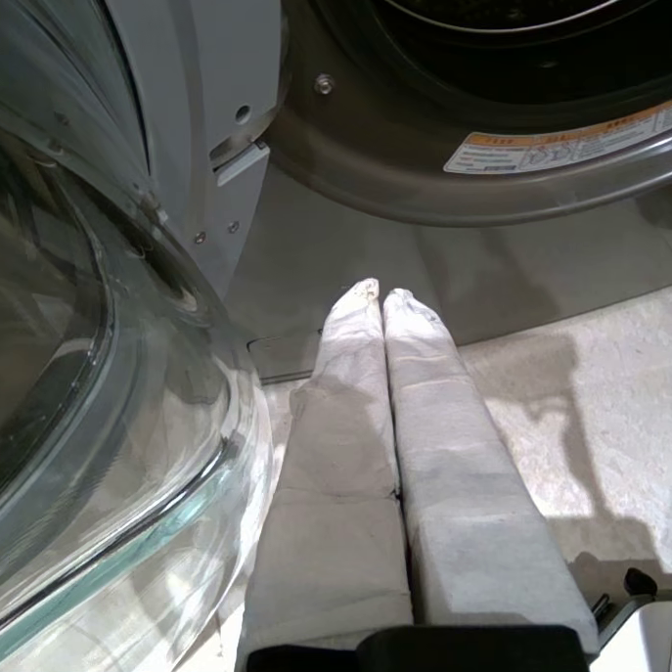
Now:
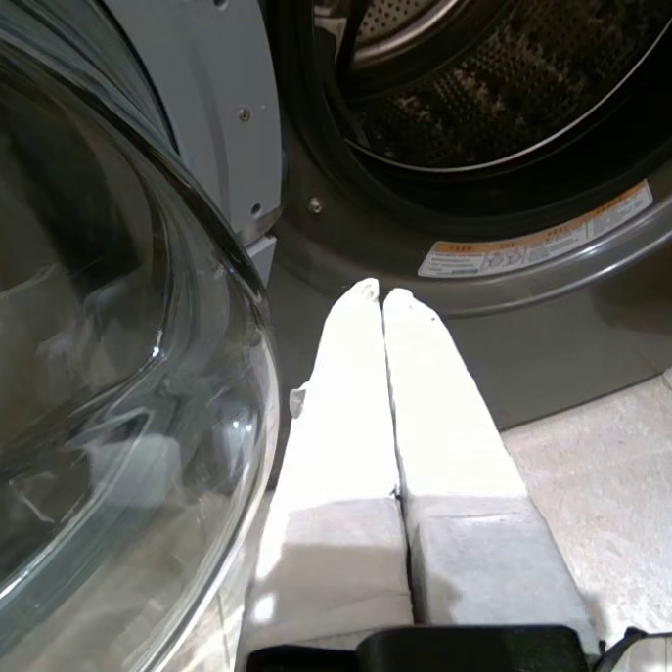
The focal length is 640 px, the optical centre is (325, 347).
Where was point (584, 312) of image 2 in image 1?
[628, 211]
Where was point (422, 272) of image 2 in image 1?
[448, 168]
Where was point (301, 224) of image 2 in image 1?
[305, 108]
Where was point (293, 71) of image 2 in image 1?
out of view
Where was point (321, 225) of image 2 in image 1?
[330, 107]
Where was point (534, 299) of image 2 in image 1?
[577, 205]
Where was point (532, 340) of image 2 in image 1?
[564, 246]
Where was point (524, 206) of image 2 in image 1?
[584, 89]
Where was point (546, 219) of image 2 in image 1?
[608, 107]
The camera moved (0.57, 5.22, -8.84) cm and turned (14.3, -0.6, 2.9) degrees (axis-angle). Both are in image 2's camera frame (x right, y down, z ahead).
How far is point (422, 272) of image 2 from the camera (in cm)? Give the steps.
Same point in image 1: (448, 168)
Lens distortion: small
Without the rotation = (448, 168) rotated by (-14.3, 0.6, -2.9) degrees = (445, 326)
Shift in y = 326 - 272 = 54 px
Pixels from centre = 326 - 347 = -21 px
Depth = (focal length × move down - pixels from centre × move ahead) / shift = (640 × 5.22 - (-21) × (-8.84)) / 54 = (3340.8 - 185.64) / 54 = 3155.16 / 54 = 58.4 cm
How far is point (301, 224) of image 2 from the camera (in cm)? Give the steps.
Same point in image 1: (305, 108)
Lens distortion: small
Without the rotation = (305, 108) rotated by (-14.3, 0.6, -2.9) degrees = (305, 279)
Shift in y = 279 - 224 = 55 px
Pixels from centre = 279 - 347 = -68 px
Depth = (focal length × move down - pixels from centre × move ahead) / shift = (640 × 5.22 - (-68) × (-8.84)) / 55 = (3340.8 - 601.12) / 55 = 2739.68 / 55 = 49.8 cm
